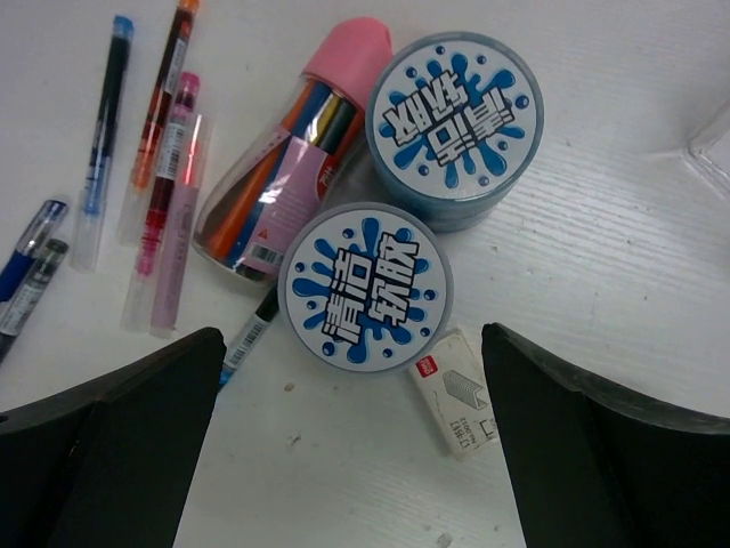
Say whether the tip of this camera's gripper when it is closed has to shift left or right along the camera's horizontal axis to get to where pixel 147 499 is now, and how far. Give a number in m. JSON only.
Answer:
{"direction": "left", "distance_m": 0.043}

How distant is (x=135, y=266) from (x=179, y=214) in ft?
0.126

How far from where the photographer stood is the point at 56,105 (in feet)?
0.832

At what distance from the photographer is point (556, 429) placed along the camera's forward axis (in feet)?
0.297

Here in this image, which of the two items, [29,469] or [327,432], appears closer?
[29,469]

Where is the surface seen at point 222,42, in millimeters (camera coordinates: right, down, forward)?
(-79, -128, 245)

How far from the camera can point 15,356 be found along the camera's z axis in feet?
0.816

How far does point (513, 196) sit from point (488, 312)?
0.059 metres

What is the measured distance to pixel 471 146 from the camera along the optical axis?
159 millimetres

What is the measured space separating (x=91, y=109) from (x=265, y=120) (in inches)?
3.99

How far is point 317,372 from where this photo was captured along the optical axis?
23.1 cm

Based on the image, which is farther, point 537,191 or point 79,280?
point 79,280

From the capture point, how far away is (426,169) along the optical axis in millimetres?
160

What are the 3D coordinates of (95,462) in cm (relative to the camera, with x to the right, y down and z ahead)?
(-4.9, 3.3, 8.0)

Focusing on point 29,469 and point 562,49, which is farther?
point 562,49

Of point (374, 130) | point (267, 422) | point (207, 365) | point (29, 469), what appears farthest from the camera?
point (267, 422)

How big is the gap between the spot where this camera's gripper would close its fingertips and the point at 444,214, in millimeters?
61

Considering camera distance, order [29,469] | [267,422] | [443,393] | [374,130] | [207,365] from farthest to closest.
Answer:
[267,422]
[443,393]
[374,130]
[207,365]
[29,469]

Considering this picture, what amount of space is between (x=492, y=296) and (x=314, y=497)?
0.135 meters

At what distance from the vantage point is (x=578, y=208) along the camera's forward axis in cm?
22.1

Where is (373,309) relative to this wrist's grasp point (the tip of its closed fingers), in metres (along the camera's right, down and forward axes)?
(0.007, -0.008, 0.011)

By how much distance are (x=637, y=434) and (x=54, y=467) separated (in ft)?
0.288

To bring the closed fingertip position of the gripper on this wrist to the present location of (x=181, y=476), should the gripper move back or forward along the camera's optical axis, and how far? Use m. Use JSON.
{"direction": "back", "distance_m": 0.033}

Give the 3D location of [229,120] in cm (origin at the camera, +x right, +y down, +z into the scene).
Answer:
(-7.4, -8.5, 24.2)

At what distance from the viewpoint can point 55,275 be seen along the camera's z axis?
24.8 cm

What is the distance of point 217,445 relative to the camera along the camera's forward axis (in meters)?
0.234

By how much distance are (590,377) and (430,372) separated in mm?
118
